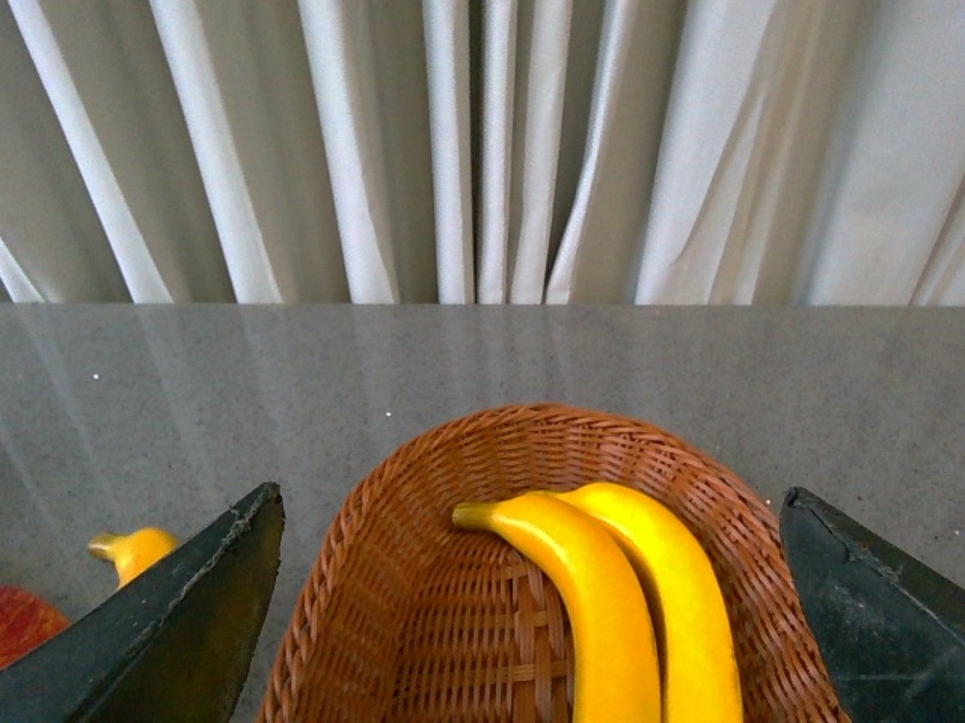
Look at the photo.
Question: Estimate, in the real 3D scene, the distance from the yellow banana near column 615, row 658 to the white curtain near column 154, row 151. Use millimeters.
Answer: ~644 mm

